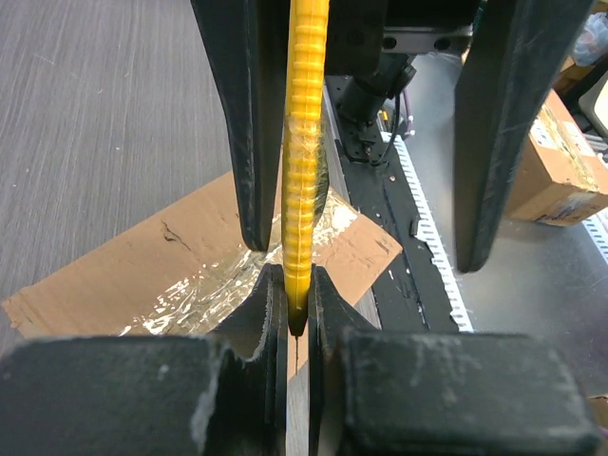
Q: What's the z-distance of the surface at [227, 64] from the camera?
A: Somewhere near 0.10 m.
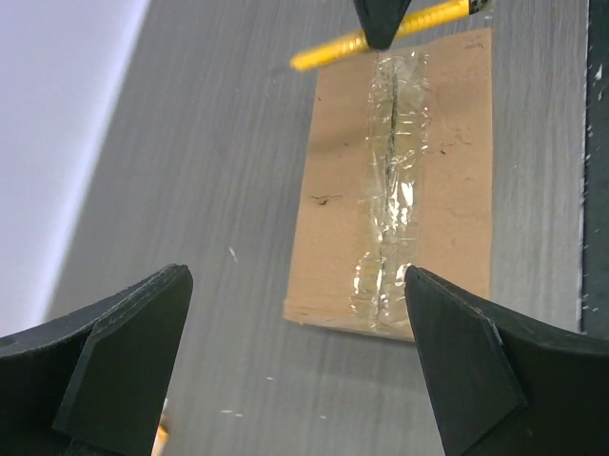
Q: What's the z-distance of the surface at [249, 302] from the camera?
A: Somewhere near 0.45 m.
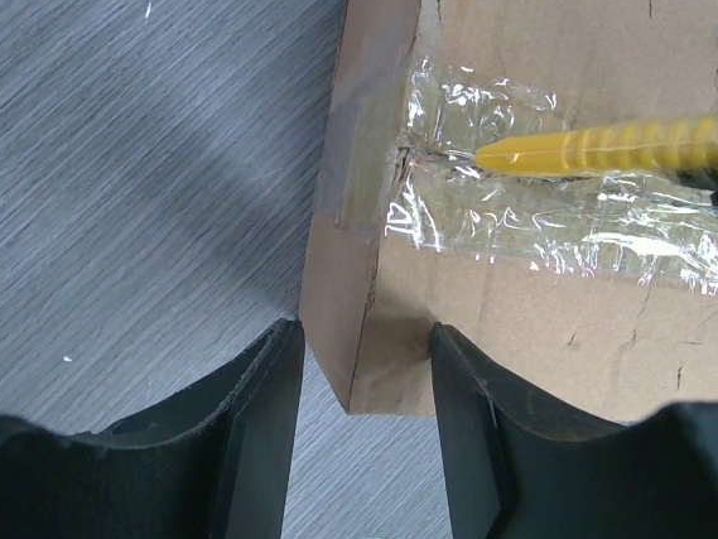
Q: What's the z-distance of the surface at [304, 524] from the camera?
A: Somewhere near 0.27 m.
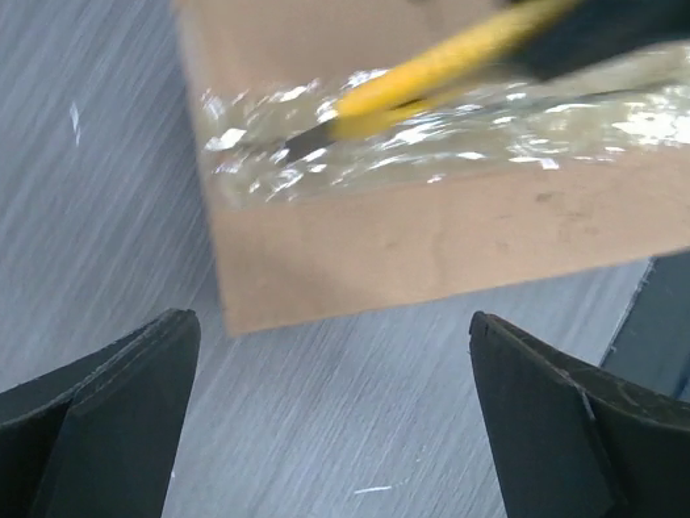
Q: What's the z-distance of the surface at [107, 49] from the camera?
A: Somewhere near 0.31 m.
